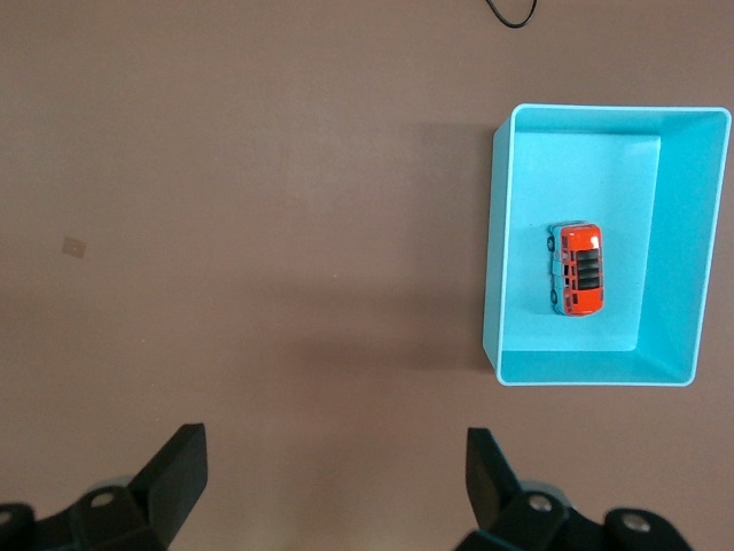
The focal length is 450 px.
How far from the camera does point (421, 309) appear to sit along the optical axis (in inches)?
24.06

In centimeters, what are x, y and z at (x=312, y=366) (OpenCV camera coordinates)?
(-8.0, 12.5, 62.2)

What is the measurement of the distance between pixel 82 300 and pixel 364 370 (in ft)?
1.313

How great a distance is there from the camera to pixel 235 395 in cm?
62.7

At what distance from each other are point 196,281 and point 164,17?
1.105 feet

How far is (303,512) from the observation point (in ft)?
2.150

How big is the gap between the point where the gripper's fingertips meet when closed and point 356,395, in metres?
0.477

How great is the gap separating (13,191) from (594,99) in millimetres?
774

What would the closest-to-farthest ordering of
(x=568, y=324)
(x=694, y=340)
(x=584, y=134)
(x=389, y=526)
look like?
(x=694, y=340) < (x=584, y=134) < (x=568, y=324) < (x=389, y=526)

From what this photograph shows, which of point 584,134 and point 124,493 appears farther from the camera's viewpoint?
point 584,134

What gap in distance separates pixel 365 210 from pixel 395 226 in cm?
4.5

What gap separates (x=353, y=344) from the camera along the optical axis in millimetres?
618

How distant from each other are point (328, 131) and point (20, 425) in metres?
0.604

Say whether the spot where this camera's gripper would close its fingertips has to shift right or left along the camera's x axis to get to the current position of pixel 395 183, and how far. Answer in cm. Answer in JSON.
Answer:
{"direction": "right", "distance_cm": 4.4}

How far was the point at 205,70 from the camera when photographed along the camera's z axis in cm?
56.3

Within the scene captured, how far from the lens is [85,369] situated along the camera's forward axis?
24.36 inches

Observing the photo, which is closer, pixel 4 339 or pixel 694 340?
pixel 694 340

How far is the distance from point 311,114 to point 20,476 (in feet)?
2.189

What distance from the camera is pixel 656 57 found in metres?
0.567

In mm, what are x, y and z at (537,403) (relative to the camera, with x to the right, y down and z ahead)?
(240, 181, 633)

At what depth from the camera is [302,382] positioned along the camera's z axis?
2.051ft

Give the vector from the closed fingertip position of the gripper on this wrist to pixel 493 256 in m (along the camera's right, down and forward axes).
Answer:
(0.164, -0.085, 0.384)

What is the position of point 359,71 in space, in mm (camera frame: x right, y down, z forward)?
(-13, -263, 565)

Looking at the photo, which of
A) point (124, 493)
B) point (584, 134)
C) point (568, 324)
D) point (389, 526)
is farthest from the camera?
point (389, 526)

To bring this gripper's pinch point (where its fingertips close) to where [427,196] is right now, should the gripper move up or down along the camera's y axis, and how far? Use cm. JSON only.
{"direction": "up", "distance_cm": 16.6}

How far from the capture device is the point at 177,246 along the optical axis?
595mm
